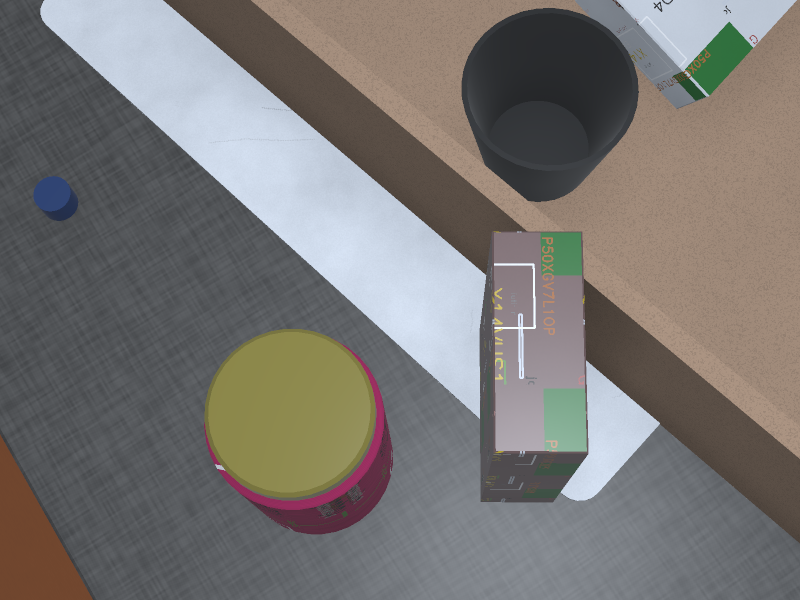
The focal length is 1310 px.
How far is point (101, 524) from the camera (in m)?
0.70
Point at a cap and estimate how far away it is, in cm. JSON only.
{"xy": [55, 198], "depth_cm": 73.2}
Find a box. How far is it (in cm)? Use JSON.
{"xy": [532, 366], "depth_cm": 53.7}
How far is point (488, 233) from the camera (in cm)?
66.0
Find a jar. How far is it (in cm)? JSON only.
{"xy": [300, 430], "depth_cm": 56.5}
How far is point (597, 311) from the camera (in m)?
0.63
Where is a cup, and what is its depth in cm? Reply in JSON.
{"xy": [548, 99], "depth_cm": 74.7}
